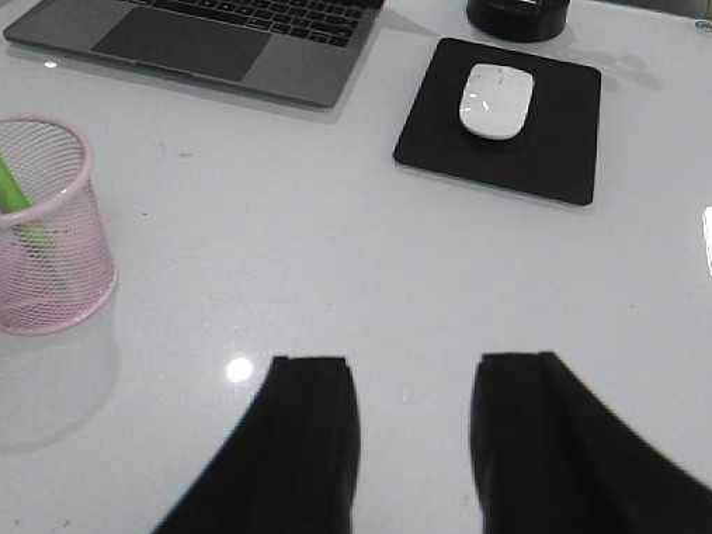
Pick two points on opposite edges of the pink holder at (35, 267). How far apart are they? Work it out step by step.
True size: about 12.8 cm
Edges: (5, 116), (47, 332)
Size in pixels = sqrt((47 - 5)^2 + (332 - 116)^2) = 220 px
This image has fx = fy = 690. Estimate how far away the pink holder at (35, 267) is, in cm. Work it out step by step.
Distance from the camera = focal length * true size / size in pixels = 690 * 12.8 / 220 = 40.1 cm
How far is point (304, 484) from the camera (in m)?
0.079
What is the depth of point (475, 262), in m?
0.491
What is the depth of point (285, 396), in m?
0.098
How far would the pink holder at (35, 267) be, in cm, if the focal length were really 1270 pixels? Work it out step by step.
Distance from the camera = focal length * true size / size in pixels = 1270 * 12.8 / 220 = 73.9 cm
